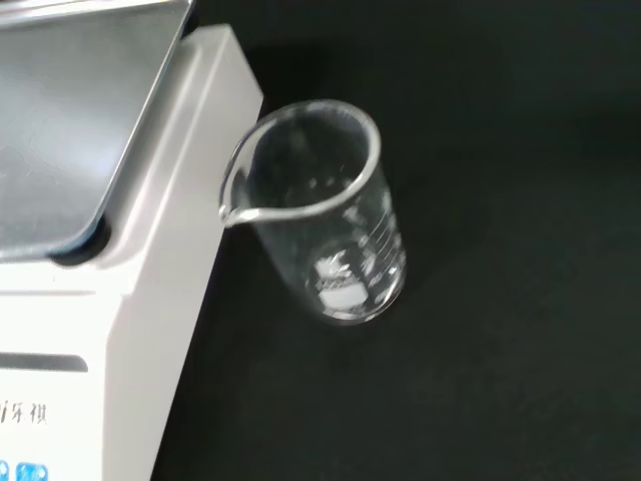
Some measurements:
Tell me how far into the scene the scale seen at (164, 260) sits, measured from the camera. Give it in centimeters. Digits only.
23.7
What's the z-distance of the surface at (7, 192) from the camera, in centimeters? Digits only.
23.4
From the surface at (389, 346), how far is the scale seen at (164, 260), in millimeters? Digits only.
93
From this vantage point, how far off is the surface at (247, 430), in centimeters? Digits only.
23.2
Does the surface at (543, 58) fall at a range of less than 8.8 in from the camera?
no
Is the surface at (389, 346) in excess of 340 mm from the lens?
no
